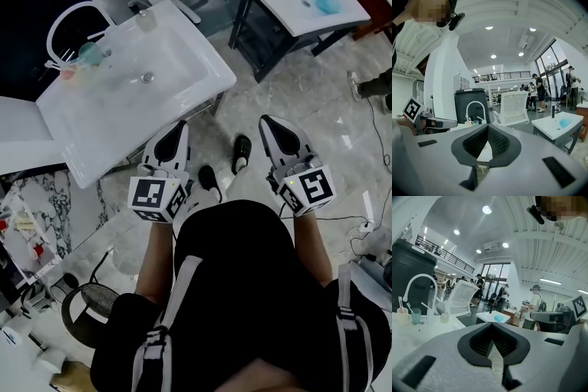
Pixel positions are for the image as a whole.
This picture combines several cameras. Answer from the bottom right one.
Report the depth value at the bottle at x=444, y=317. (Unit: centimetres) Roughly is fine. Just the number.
42
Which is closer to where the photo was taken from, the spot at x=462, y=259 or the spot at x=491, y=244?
spot at x=491, y=244
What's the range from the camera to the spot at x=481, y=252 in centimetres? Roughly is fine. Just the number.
559
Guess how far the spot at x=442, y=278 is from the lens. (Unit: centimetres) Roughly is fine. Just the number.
447
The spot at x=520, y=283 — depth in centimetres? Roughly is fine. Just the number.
438
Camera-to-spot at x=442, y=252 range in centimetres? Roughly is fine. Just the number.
377
